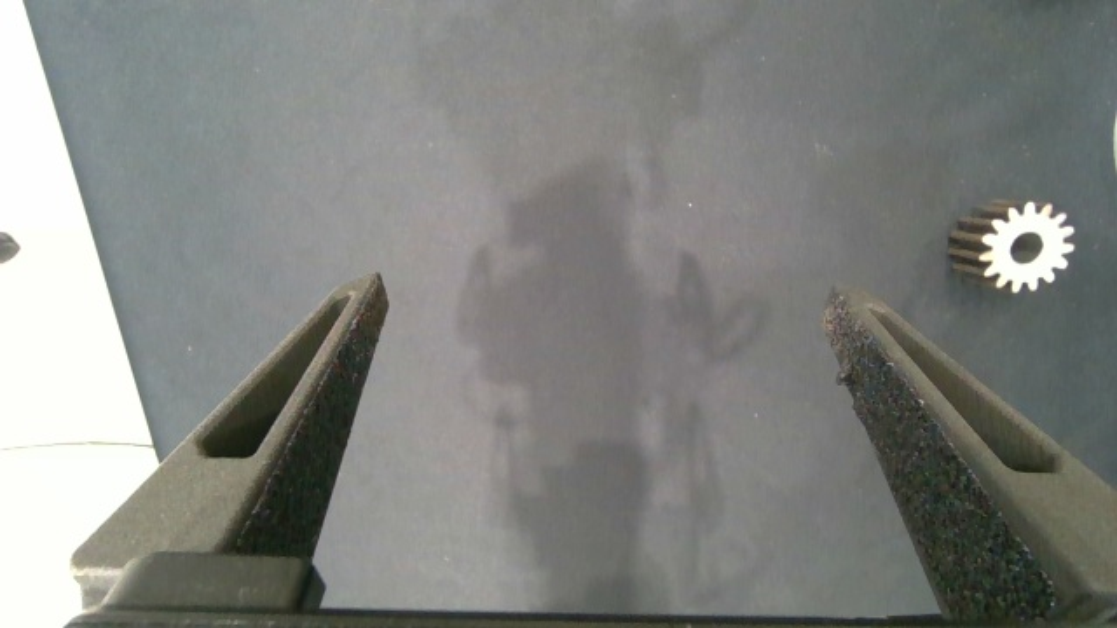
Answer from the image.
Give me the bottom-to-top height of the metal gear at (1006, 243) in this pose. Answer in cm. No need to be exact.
Around 3 cm.

